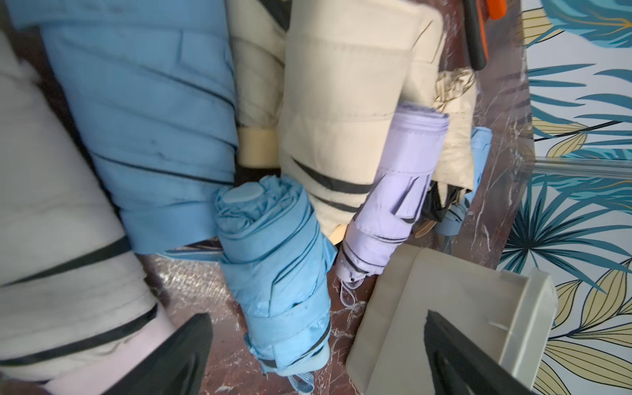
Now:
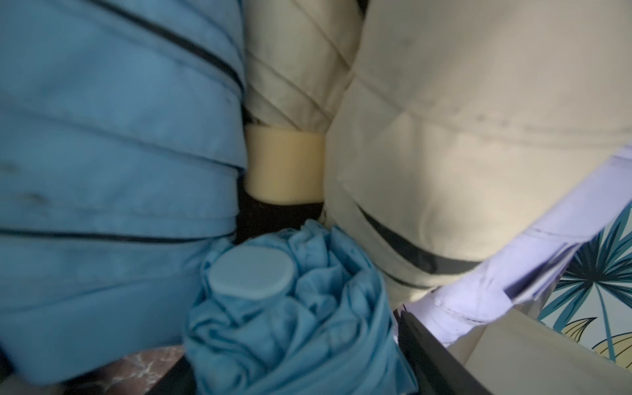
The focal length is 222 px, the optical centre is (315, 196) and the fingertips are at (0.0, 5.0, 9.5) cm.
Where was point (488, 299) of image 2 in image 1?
[383, 218]
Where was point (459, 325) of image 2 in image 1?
[378, 246]
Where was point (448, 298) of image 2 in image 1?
[363, 222]
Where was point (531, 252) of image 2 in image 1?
[396, 185]
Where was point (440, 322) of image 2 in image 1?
[368, 246]
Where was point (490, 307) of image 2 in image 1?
[386, 224]
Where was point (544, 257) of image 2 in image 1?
[403, 187]
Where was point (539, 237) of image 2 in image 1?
[395, 174]
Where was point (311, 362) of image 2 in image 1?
[274, 213]
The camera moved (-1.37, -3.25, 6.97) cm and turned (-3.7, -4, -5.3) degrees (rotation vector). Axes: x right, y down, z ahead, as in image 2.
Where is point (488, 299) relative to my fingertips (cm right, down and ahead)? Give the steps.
Same point in image 1: (383, 218)
Lens distortion: small
With the camera's turn undone = (383, 218) rotated by (3.7, 4, 5.3) degrees = (398, 211)
Shift in x = 398 - 488 = -90 px
Pixels from centre = 398 - 315 = 83 px
Depth = (focal length * move right - pixels from centre * move ahead) / shift = (222 * (-1.37) - 83 * 6.97) / (-90) = (-304.14 - 578.51) / (-90) = -882.65 / (-90) = 9.8 cm
Right of the camera ~ 7.7 cm
Down from the camera ~ 4.3 cm
Offset = (right, down, depth) - fingertips = (7.7, 4.3, 9.8) - (0.0, 5.0, 9.5) = (7.7, -0.7, 0.3) cm
Is that point where the fingertips would close? no
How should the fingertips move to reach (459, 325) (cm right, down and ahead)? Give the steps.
Same point in image 1: (378, 246)
Lens distortion: small
With the camera's turn undone = (378, 246) rotated by (3.7, 4, 5.3) degrees = (390, 238)
Shift in y = 238 - 325 = -87 px
Pixels from centre = 238 - 196 = 42 px
Depth = (focal length * move down - pixels from centre * move ahead) / shift = (222 * (-3.25) - 42 * 6.97) / (-87) = (-721.5 - 292.74) / (-87) = -1014.24 / (-87) = 11.7 cm
Right of the camera ~ 7.6 cm
Down from the camera ~ 6.4 cm
Offset = (right, down, depth) - fingertips = (7.6, 6.4, 11.7) - (0.0, 5.0, 9.5) = (7.6, 1.4, 2.2) cm
Is that point where the fingertips would close? no
